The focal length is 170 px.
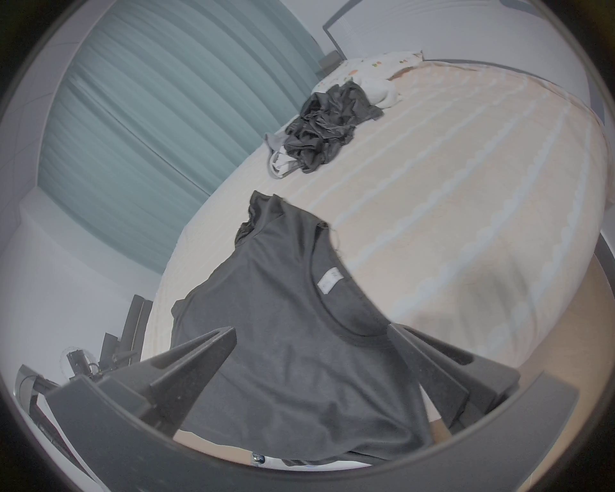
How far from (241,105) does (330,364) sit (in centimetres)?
171.3

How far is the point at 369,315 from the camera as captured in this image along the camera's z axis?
15.7 centimetres

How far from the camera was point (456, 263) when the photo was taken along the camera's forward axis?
12.8cm

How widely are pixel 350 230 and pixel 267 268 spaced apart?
0.155 meters

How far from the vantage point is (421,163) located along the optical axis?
0.209 meters

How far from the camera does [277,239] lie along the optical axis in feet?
1.018

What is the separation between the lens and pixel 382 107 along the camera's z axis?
352mm

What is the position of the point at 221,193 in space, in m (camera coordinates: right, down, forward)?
(-0.547, -0.341, 0.971)

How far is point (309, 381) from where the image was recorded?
151 millimetres

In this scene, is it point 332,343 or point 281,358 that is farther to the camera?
point 281,358

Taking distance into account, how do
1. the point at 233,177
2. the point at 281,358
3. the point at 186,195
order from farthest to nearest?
the point at 186,195 → the point at 233,177 → the point at 281,358

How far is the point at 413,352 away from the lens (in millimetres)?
65

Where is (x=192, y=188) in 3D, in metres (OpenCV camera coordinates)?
(-1.171, -0.589, 1.435)

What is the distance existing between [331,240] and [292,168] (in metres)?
0.299

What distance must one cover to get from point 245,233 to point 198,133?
1.461 metres

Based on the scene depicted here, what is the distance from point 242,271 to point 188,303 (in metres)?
0.273

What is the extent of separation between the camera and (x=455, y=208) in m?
0.150

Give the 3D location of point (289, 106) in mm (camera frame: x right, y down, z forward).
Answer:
(-150, -1232, 1186)

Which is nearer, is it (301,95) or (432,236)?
(432,236)

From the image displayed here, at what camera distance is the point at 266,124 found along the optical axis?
1253 millimetres

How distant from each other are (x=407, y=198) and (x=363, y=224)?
0.235 ft

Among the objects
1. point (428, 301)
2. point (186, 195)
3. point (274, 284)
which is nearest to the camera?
point (428, 301)

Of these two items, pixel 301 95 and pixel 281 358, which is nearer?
pixel 281 358
